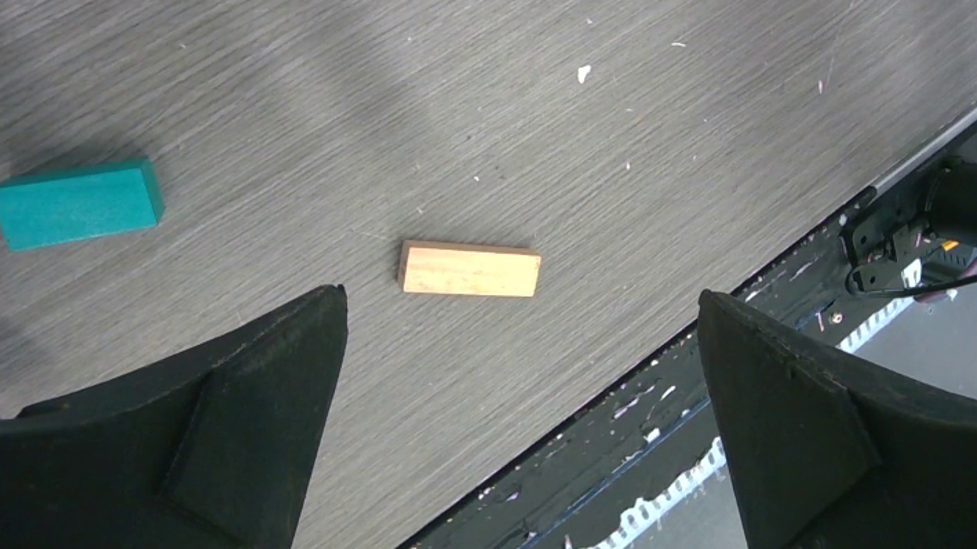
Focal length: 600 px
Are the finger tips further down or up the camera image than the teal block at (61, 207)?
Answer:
Down.
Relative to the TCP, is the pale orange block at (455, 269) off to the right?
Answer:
No.
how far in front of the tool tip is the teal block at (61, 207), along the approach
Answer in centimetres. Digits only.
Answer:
6.8
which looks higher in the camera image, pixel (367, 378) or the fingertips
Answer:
The fingertips.
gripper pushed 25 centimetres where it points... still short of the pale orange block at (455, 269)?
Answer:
No.
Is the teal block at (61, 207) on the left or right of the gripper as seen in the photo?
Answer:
left
